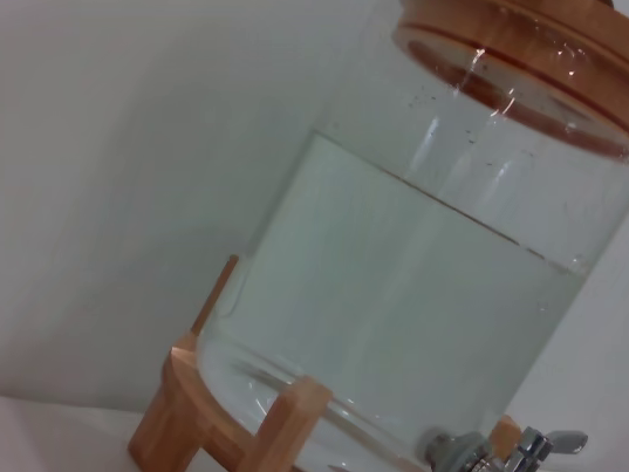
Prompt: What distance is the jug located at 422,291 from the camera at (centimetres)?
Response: 29 cm

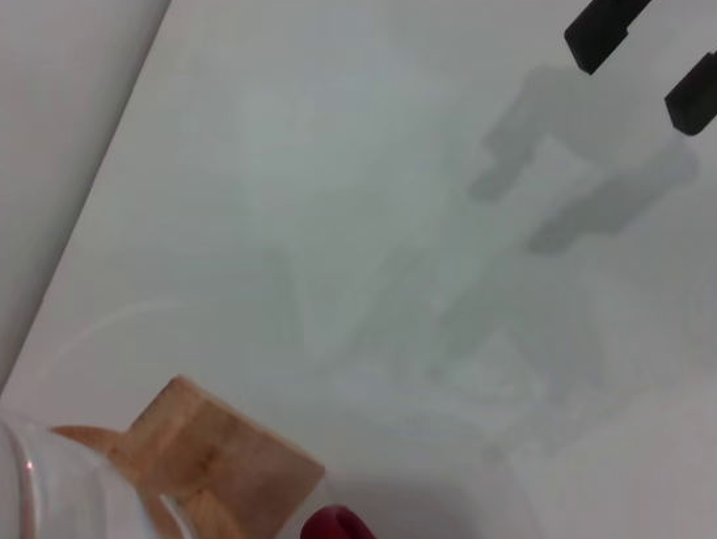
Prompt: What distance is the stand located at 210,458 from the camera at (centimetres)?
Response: 25 cm

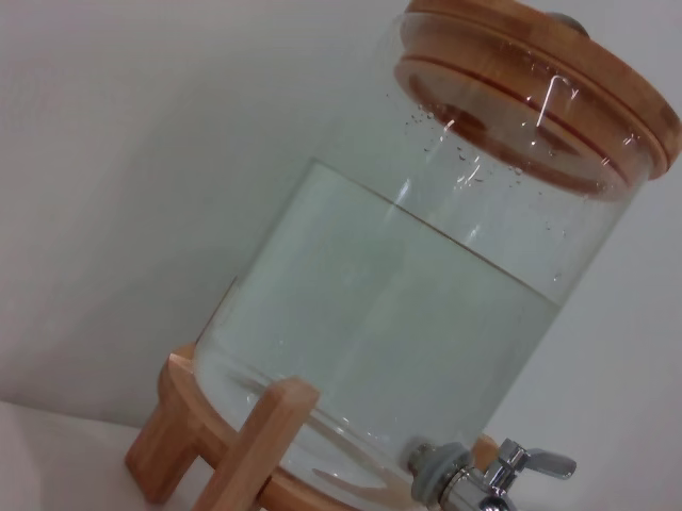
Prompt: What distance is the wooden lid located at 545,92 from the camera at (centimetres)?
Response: 26 cm

